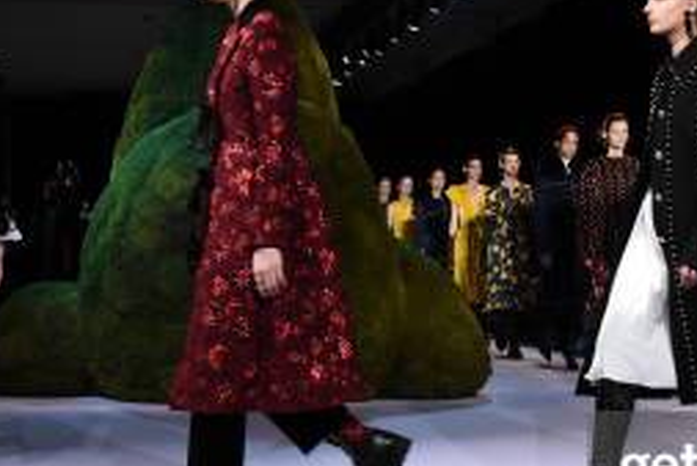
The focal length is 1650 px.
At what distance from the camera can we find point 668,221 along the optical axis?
4.12 meters

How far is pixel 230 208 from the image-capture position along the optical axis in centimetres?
398

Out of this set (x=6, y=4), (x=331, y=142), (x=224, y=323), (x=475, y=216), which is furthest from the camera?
(x=6, y=4)

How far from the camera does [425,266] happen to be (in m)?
8.58

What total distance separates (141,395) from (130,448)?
181 centimetres

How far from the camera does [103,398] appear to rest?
868 centimetres

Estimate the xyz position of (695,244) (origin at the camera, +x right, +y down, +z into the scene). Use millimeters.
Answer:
(861, 27, 4057)

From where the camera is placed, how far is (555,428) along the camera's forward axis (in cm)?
722

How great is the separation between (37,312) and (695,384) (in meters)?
5.46

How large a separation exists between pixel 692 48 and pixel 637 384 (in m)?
0.87

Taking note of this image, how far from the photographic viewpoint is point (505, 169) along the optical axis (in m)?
11.7

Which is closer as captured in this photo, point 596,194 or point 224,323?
point 224,323

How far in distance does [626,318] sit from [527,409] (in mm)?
3979

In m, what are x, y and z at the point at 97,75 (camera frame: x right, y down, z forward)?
(-3.50, -2.19, 23.41)

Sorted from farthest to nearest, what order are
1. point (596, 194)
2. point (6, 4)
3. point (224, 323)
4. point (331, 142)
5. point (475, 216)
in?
1. point (6, 4)
2. point (475, 216)
3. point (596, 194)
4. point (331, 142)
5. point (224, 323)

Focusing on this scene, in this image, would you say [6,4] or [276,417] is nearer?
[276,417]

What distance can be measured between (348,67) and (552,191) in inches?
352

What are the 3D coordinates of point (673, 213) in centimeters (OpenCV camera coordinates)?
(81, -5, 411)

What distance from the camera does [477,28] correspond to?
1982 centimetres

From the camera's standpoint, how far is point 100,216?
8.43 metres

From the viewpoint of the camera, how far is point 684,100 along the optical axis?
4132 millimetres

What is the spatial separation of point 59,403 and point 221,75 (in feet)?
15.6

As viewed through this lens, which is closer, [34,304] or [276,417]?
[276,417]
